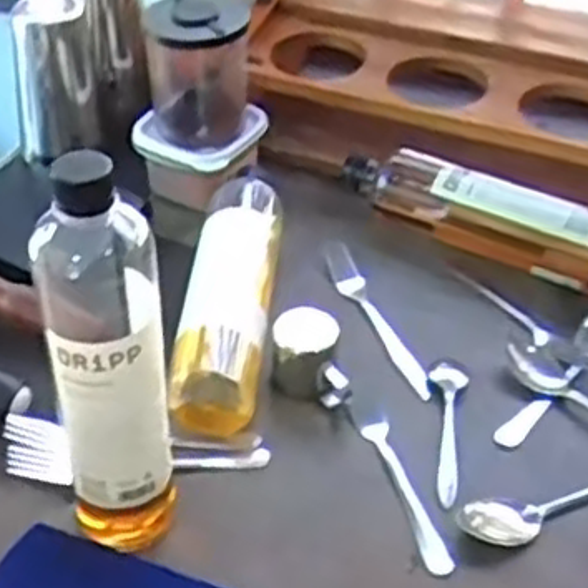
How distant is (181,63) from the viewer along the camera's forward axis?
2.794 ft

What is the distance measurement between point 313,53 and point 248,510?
555mm

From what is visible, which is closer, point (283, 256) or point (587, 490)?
point (587, 490)

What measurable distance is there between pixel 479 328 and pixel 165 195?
1.056ft

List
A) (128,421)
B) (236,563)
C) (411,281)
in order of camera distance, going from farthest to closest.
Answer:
1. (411,281)
2. (236,563)
3. (128,421)

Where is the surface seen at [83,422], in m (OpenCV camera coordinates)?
(-0.118, 0.073, 0.555)

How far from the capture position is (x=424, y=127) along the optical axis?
89.8cm

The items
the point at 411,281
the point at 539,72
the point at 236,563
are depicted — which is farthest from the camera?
the point at 539,72

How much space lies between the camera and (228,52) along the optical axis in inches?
32.03

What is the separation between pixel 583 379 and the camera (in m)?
0.77

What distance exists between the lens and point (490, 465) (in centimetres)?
71.1

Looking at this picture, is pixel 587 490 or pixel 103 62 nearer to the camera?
pixel 587 490

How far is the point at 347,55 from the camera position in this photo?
101.3 centimetres

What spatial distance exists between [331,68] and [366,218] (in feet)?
0.76

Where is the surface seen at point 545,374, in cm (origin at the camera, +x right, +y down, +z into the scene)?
(18.6, 6.0, 75.6)

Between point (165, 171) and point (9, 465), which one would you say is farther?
point (165, 171)

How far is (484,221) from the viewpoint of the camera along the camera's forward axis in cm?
85.8

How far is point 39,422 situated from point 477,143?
1.494ft

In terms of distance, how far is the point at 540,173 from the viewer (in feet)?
2.93

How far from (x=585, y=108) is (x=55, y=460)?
1.931 ft

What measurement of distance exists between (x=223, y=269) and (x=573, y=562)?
1.160 ft

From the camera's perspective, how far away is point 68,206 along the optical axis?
480mm

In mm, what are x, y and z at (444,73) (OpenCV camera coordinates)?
(145, -213, 983)
